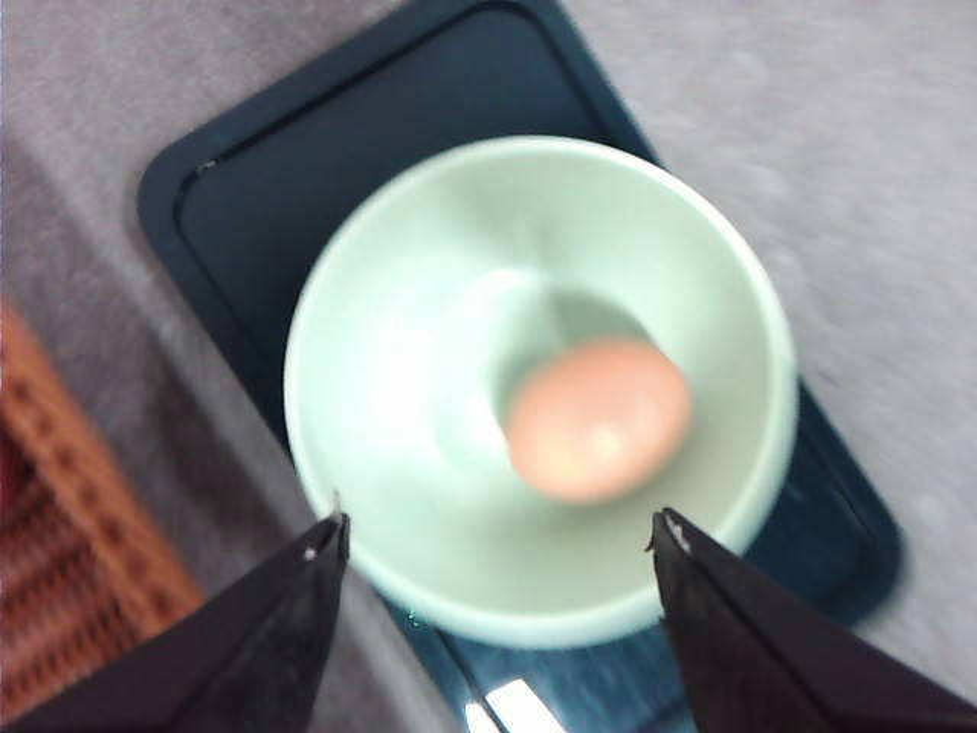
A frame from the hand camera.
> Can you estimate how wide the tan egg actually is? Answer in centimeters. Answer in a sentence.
I'd say 6.4 centimeters.
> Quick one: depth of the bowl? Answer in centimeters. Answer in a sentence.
It's roughly 23.4 centimeters from the lens.
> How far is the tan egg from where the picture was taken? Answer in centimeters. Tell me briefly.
22.6 centimeters.
